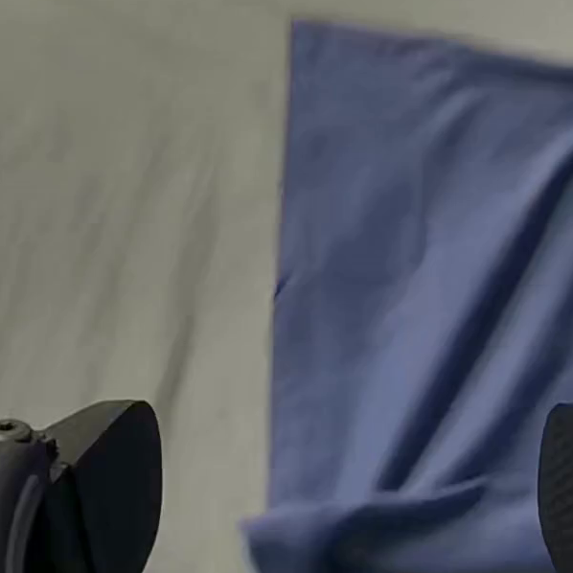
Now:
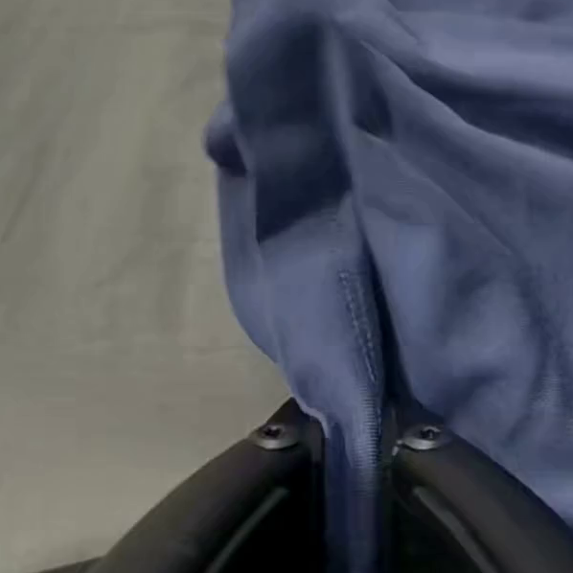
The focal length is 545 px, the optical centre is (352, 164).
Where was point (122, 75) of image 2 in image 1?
[267, 140]
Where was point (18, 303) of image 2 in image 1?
[245, 217]
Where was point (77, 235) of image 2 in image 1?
[266, 195]
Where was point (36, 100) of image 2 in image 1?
[227, 146]
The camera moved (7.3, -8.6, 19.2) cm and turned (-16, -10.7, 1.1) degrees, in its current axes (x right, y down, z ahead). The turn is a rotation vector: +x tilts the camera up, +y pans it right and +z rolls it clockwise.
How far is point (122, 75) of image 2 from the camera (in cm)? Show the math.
Match in image 1: (267, 140)
Lens distortion: too large to triangulate
Estimated depth ≈ 14.3 cm
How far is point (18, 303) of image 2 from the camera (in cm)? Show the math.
Match in image 1: (245, 217)
Lens distortion: too large to triangulate
Estimated depth ≈ 10.7 cm
